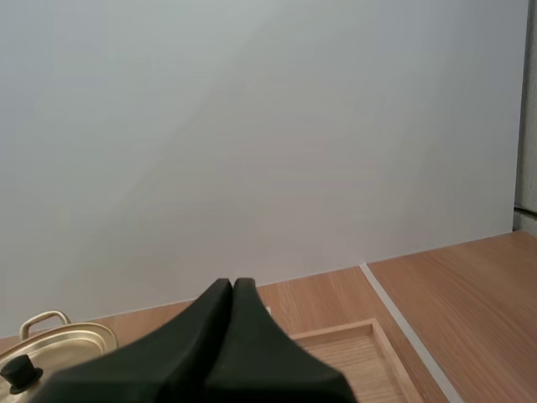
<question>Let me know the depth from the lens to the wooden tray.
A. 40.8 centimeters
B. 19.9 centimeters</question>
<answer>A</answer>
